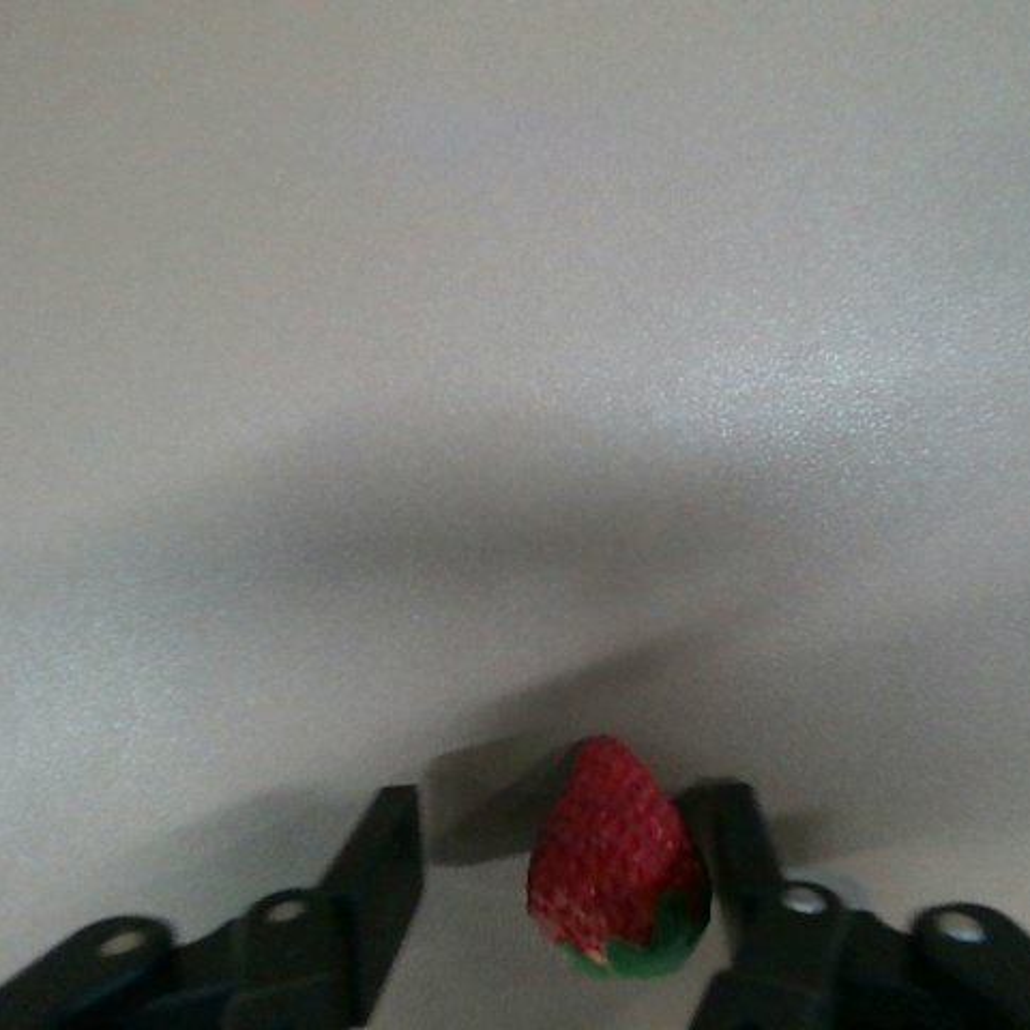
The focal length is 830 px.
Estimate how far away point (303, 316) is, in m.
0.15
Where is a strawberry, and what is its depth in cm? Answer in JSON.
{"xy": [619, 885], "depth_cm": 13.4}
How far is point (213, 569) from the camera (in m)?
0.16
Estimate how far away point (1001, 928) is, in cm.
10.4
